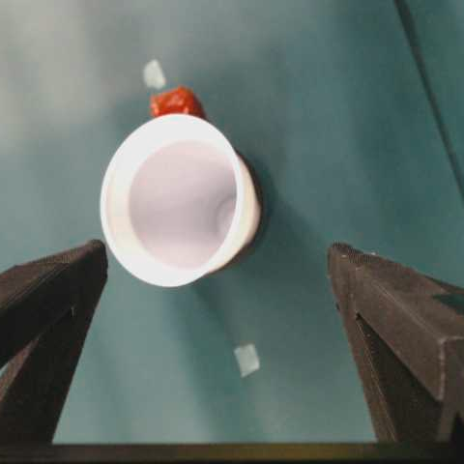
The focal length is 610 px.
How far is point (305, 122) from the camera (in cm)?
36.5
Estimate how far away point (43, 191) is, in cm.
38.7
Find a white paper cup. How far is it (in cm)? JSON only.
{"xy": [180, 208], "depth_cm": 33.7}
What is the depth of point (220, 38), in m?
0.37
